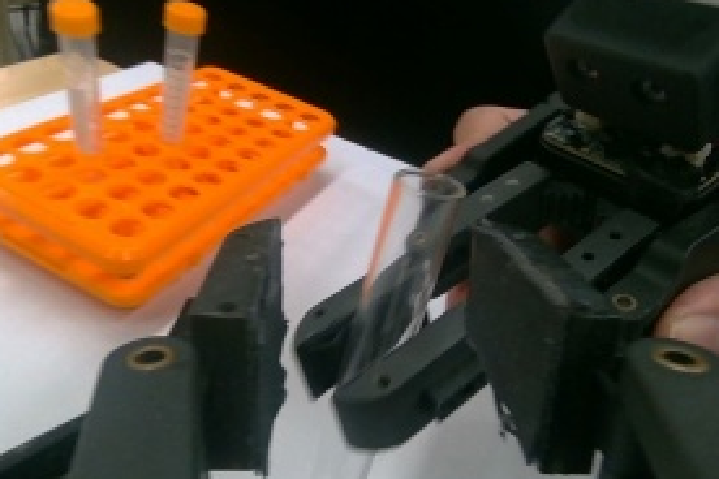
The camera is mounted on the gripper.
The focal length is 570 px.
Query: Would turning the camera left swing it away from or toward the orange-capped tube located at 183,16?
Result: toward
Query: To crop this photo so the orange-capped tube stays in but the orange cap located at 74,11 is cut off, which side should I trim from, right or left?
Result: left
Query: Which way should the orange cap located at 74,11 be pushed to move it toward the middle of the photo, right or left?
Result: right
